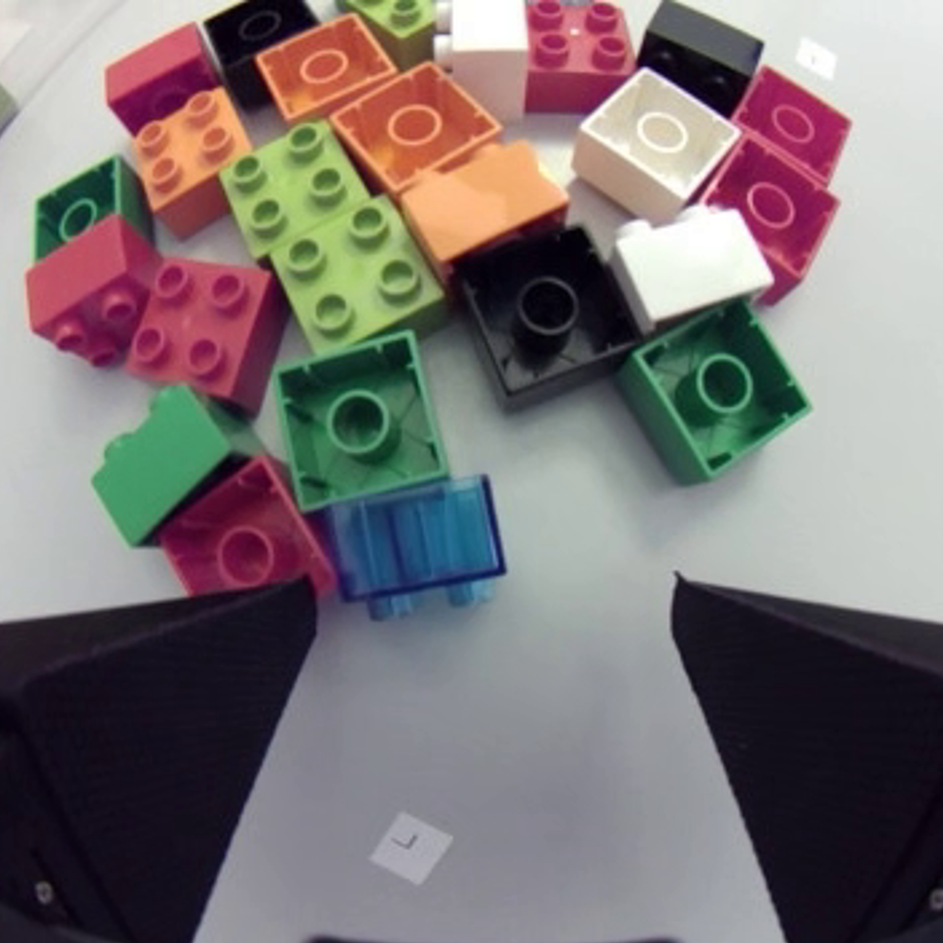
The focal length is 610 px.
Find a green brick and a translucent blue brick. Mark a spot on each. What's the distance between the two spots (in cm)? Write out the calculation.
Green brick: pixel (365, 446), depth ≈ 12.0 cm
Translucent blue brick: pixel (413, 534), depth ≈ 11.1 cm
Difference in the image plane ≈ 2.0 cm
Depth difference = 12.0 - 11.1 = 0.9 cm
Total distance = √(difference in the image plane² + depth difference²) = √(2.0² + 0.9²) = 2.2 cm
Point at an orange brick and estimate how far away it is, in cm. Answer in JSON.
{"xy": [191, 143], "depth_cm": 13.8}
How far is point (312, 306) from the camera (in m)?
0.125
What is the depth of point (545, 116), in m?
0.160
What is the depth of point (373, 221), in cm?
13.3
